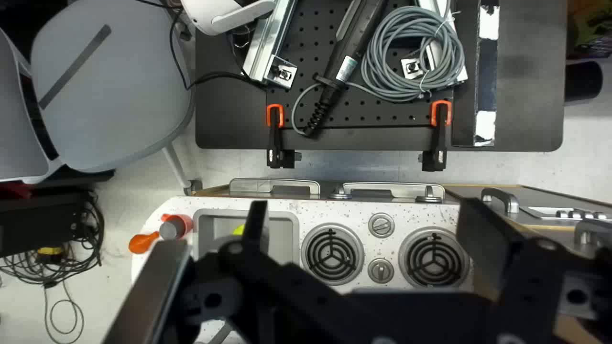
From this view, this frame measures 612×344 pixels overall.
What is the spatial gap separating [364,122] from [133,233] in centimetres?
126.6

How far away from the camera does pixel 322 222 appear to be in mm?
743

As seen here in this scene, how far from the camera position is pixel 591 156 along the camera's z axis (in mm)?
1115

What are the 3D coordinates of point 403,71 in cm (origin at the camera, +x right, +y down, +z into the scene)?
(16.3, -16.8, 58.5)

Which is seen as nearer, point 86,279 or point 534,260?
point 534,260

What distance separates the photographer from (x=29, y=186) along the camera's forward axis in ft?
3.578

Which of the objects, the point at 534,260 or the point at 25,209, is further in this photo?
the point at 25,209

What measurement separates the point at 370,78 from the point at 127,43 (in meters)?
0.710

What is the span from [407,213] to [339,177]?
1.937 feet

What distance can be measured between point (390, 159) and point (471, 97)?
2.269ft

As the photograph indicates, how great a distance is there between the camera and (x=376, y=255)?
2.380 ft

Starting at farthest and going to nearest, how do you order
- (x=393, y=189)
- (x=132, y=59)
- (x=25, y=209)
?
(x=25, y=209) > (x=132, y=59) > (x=393, y=189)

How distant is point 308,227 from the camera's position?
29.55 inches

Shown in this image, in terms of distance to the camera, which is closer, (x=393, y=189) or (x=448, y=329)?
(x=448, y=329)

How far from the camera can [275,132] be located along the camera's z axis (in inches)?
24.41

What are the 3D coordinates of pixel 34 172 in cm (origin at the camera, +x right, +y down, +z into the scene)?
(-68.5, 0.0, 88.6)

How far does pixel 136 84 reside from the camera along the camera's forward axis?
944 mm

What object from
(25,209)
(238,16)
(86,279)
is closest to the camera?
(238,16)

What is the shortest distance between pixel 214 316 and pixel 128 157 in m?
0.987

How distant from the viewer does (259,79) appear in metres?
0.615

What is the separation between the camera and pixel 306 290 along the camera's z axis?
8.8 cm

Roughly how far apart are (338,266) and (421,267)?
16.8 centimetres

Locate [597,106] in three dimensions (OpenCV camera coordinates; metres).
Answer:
(0.920, -0.207, 1.105)
